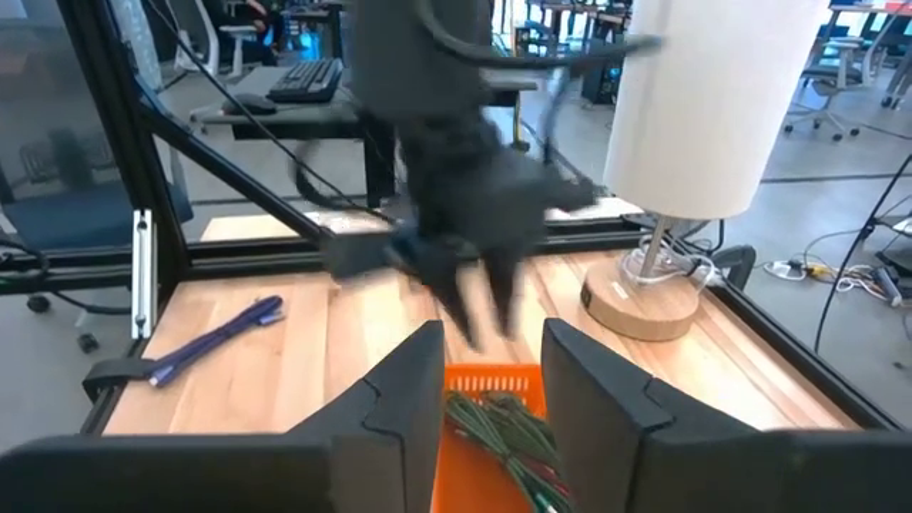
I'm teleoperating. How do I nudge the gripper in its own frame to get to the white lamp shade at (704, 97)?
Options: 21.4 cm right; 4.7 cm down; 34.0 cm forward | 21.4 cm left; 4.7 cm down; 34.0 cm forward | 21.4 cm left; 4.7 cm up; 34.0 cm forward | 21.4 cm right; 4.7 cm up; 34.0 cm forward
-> 21.4 cm right; 4.7 cm up; 34.0 cm forward
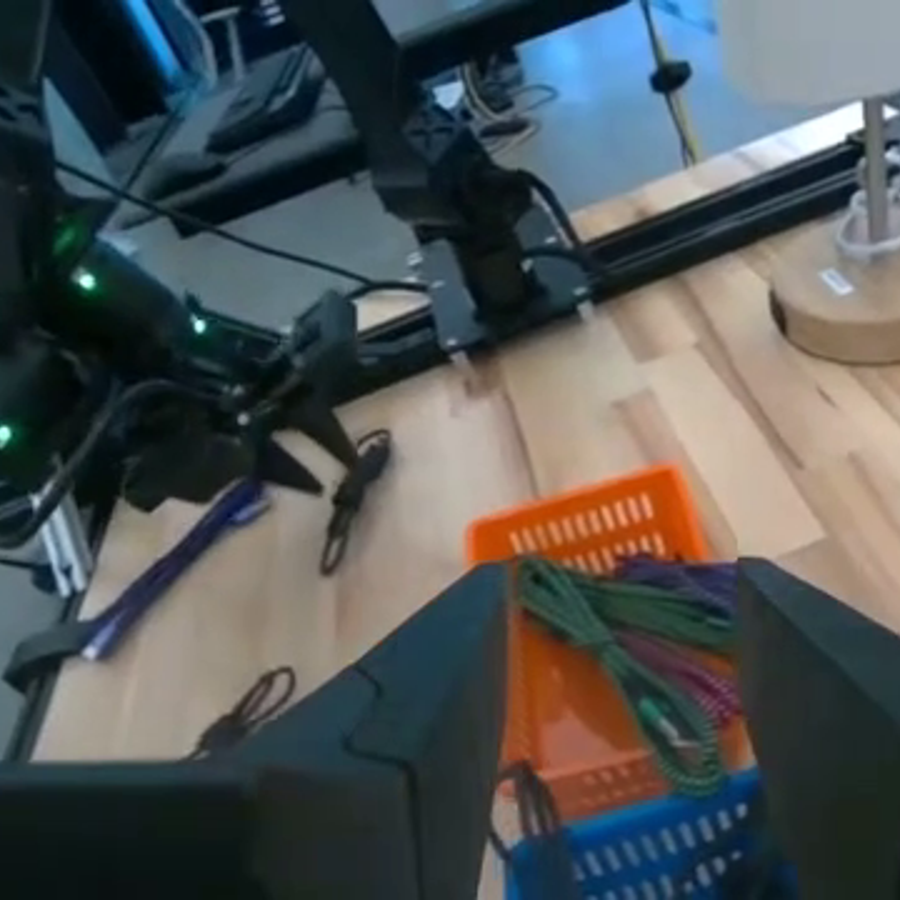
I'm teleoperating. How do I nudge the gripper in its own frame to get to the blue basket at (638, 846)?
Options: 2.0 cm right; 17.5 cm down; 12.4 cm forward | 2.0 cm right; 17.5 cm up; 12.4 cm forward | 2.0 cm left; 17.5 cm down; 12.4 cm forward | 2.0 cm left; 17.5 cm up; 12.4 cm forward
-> 2.0 cm right; 17.5 cm down; 12.4 cm forward
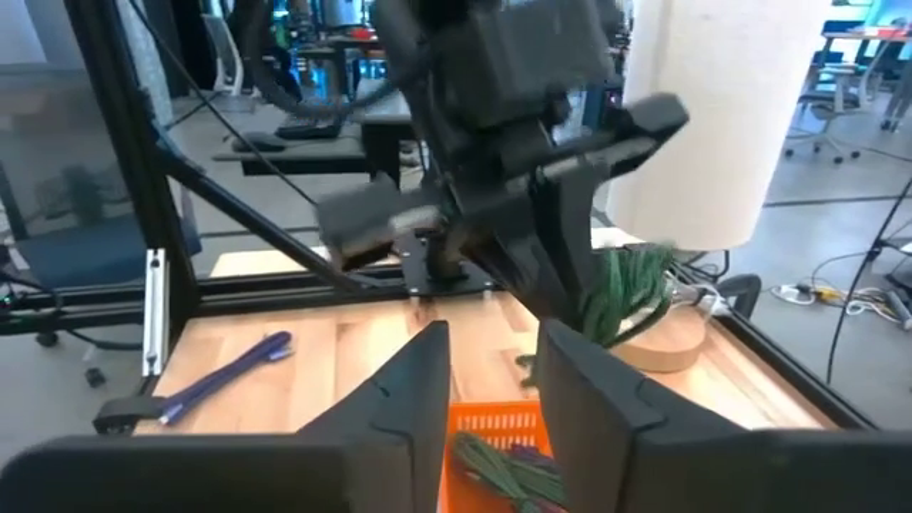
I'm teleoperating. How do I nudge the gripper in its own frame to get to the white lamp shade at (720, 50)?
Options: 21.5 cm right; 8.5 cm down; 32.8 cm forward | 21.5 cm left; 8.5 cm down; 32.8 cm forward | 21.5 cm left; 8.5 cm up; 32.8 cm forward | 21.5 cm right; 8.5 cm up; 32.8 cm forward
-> 21.5 cm right; 8.5 cm up; 32.8 cm forward
